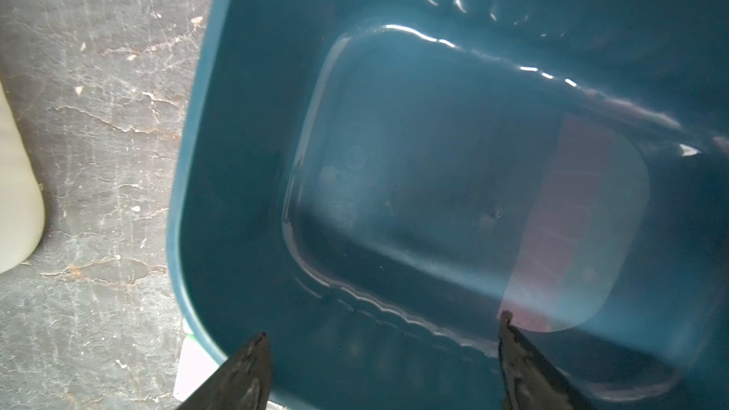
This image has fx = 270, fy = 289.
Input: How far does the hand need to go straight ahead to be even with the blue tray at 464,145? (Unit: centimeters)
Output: Approximately 7.8 cm
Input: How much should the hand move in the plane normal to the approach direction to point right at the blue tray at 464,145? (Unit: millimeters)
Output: 42 mm right / 51 mm up
